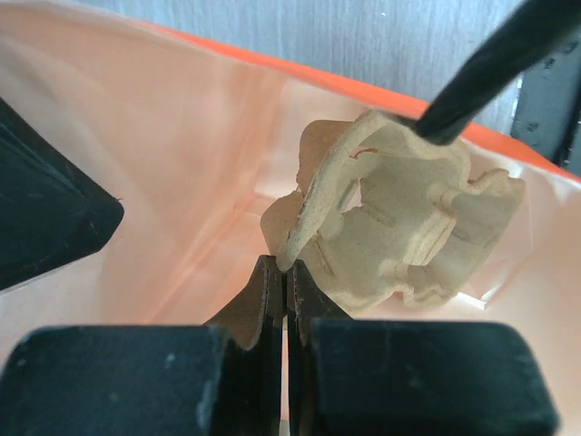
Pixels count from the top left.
[request] camera distance: the surface at (463, 38) less than the moulded cardboard cup tray @ (404, 227)? Return a boolean.
[reply] False
[request] From where this photo was taken, how far away is the surface at (414, 252) (m)? A rough figure will do. Number only.
[reply] 0.19
[request] If I'm looking through this camera, how far away is the surface at (401, 120) (m)? A rough figure will do. Number only.
[reply] 0.13
[request] distance from camera to the surface at (489, 28) (m)? A rough figure will do. Number only.
[reply] 0.26
[request] The surface at (443, 172) is less than 0.4 m from camera, true? Return a boolean.
[reply] True
